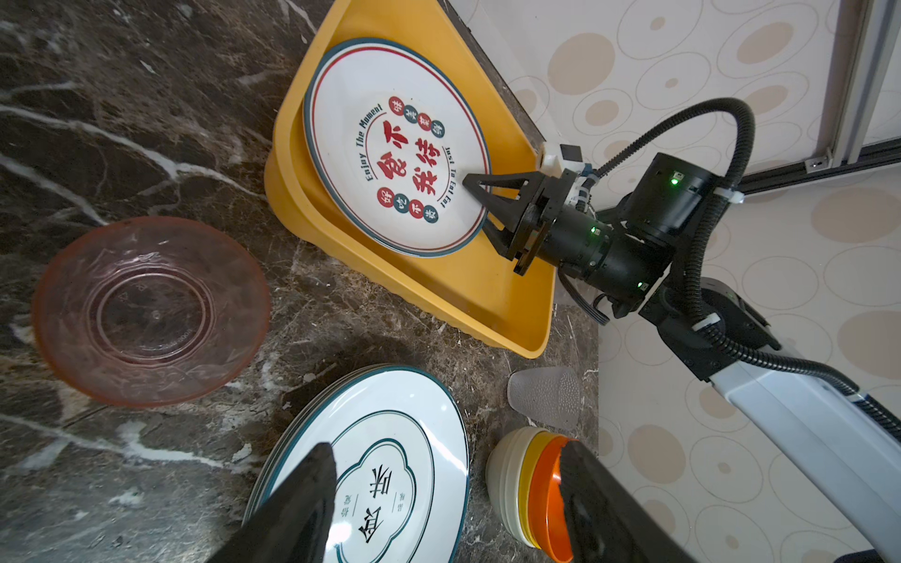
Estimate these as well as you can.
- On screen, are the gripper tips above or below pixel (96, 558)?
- In the photo, the gripper tips are above pixel (96, 558).
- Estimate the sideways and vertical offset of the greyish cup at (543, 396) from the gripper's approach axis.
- The sideways and vertical offset from the gripper's axis to the greyish cup at (543, 396) is 12.6 centimeters to the right and 21.1 centimeters down.
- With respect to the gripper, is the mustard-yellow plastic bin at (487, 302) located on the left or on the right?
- The mustard-yellow plastic bin at (487, 302)? right.
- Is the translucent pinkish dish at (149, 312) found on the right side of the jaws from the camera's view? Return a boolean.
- False
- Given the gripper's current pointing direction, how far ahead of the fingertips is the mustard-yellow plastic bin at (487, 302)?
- I'd say 30.6 centimeters.
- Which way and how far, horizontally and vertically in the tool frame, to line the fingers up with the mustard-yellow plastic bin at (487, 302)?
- Move the gripper 6.0 centimeters to the right and 12.5 centimeters down.
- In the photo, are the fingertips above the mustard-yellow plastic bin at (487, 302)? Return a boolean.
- False.
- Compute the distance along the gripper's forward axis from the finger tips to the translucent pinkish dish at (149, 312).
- 9.8 centimeters along the approach axis.
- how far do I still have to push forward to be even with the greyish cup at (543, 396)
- 23.2 centimeters in the pointing direction.
